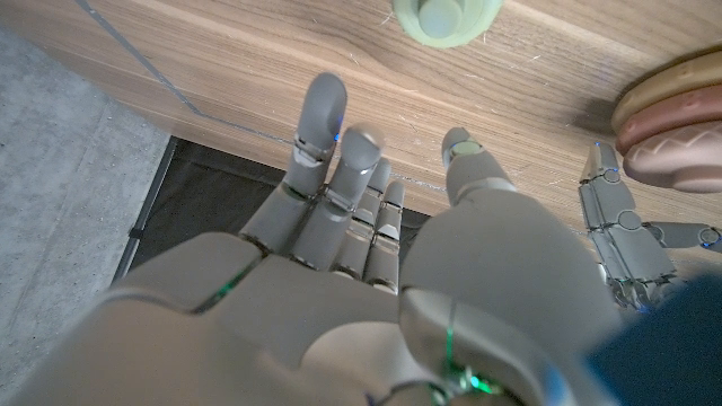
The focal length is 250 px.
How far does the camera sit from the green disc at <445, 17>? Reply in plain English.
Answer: I'd say 14 centimeters.
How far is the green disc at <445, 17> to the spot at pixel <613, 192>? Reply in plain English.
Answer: approx 17 centimeters
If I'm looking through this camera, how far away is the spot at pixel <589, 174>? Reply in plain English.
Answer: It's about 20 centimeters away.
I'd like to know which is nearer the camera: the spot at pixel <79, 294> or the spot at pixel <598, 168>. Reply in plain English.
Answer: Going with the spot at pixel <598, 168>.
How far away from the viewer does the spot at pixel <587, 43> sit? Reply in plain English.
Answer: Close to 16 centimeters.
